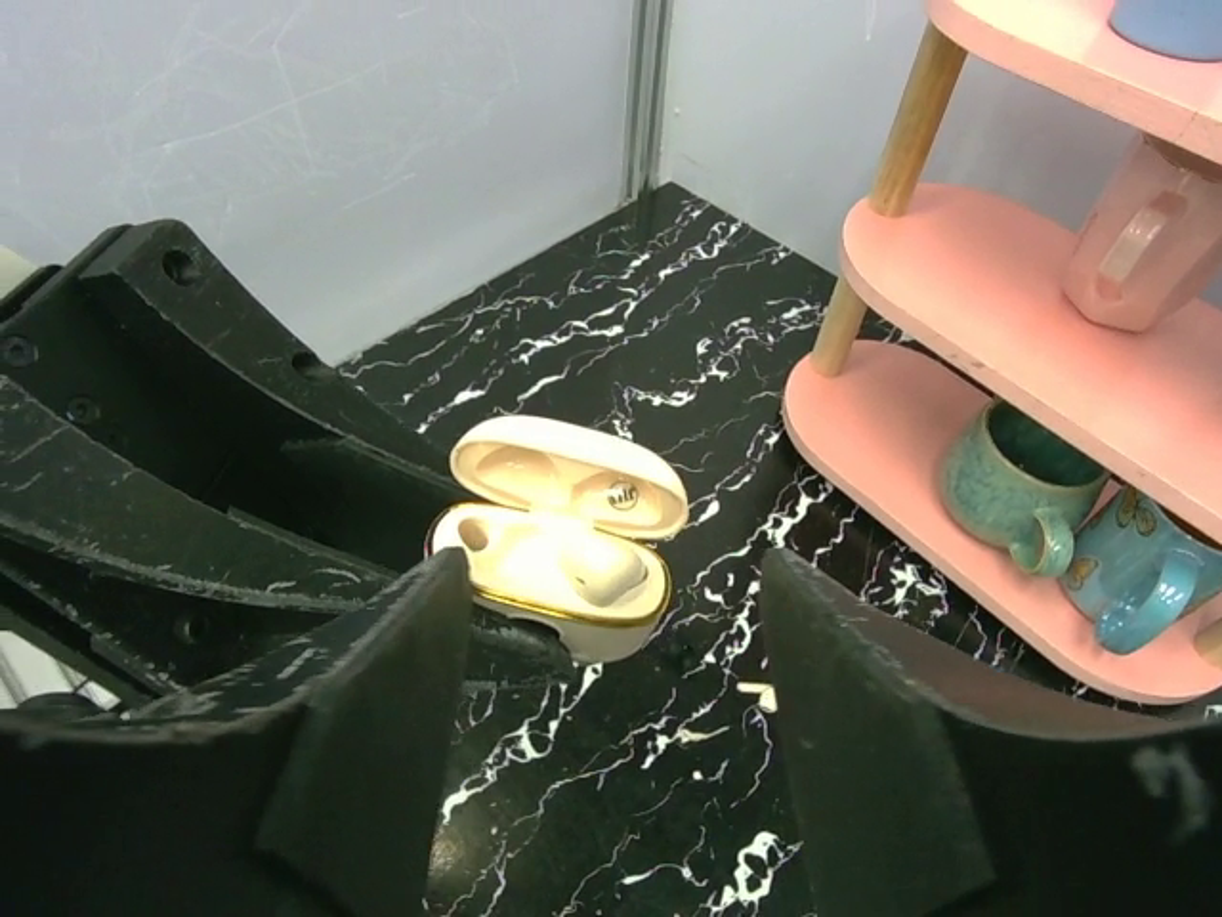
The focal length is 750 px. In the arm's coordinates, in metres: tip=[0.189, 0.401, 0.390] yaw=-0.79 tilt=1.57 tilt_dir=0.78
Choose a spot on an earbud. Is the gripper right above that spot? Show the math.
Earbud: pixel (600, 568)
Going straight down, the gripper lands at: (609, 580)
Error right in the image ≈ -0.002 m
Error up in the image ≈ 0.002 m
Image right, in the arm's axes = (cos(yaw), sin(yaw)) = (cos(-0.79), sin(-0.79)) = (0.704, -0.710)
Image up, in the arm's axes = (-sin(yaw), cos(yaw)) = (0.710, 0.704)
Move = error right * image right + error up * image up = -0.002 * (0.704, -0.710) + 0.002 * (0.710, 0.704) = (0.000, 0.003) m
Goal = tip + move = (0.189, 0.401) + (0.000, 0.003) = (0.189, 0.404) m
Length of the move = sqrt(0.000^2 + 0.003^2) = 0.003 m
Lined up (within 0.02 m)? 0.003 < 0.02, so yes
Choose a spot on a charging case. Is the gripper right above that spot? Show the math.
Charging case: pixel (562, 482)
Going straight down, the gripper lands at: (609, 580)
Error right in the image ≈ -0.010 m
Error up in the image ≈ 0.021 m
Image right, in the arm's axes = (cos(yaw), sin(yaw)) = (cos(-0.79), sin(-0.79)) = (0.704, -0.710)
Image up, in the arm's axes = (-sin(yaw), cos(yaw)) = (0.710, 0.704)
Move = error right * image right + error up * image up = -0.010 * (0.704, -0.710) + 0.021 * (0.710, 0.704) = (0.008, 0.022) m
Goal = tip + move = (0.189, 0.401) + (0.008, 0.022) = (0.197, 0.423) m
Length of the move = sqrt(0.008^2 + 0.022^2) = 0.023 m
Lined up (within 0.02 m)? 0.023 >= 0.02, so no
